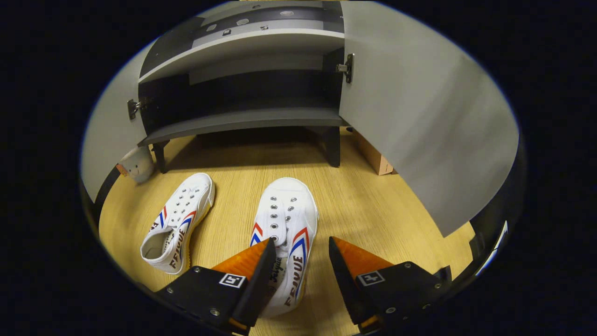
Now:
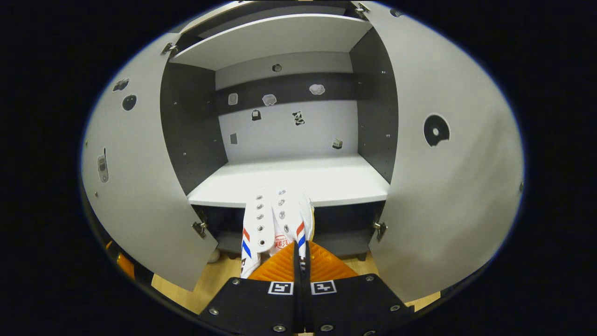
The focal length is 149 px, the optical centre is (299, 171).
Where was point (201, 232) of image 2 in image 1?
[132, 112]
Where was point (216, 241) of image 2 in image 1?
[146, 137]
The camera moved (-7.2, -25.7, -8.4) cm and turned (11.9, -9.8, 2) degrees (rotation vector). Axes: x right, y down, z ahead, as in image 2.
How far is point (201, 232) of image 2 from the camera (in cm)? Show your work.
Same point in image 1: (132, 112)
Lens distortion: too large to triangulate
Depth ~ 28.4 cm
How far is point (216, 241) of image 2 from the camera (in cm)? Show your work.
Same point in image 1: (146, 137)
Lens distortion: too large to triangulate
Depth ~ 33.6 cm
